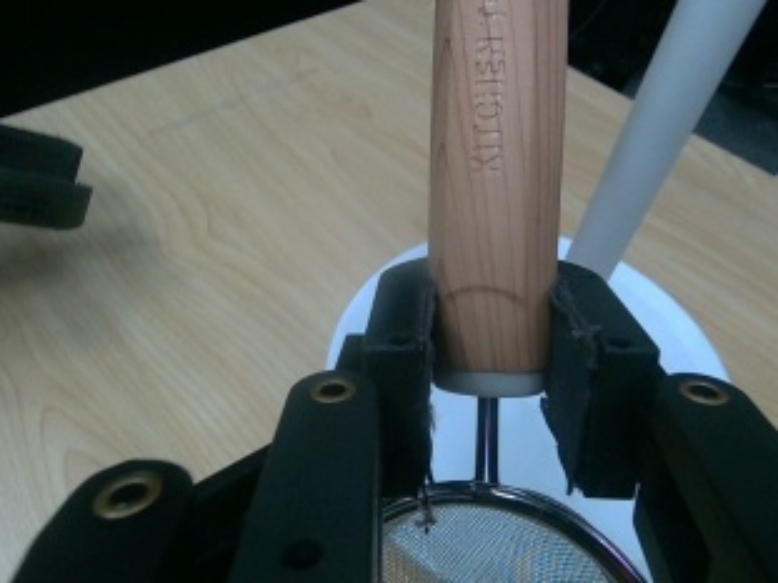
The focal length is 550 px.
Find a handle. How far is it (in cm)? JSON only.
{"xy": [501, 18], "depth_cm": 9.0}
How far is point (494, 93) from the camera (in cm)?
9.2
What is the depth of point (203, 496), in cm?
6.2
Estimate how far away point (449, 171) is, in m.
0.095
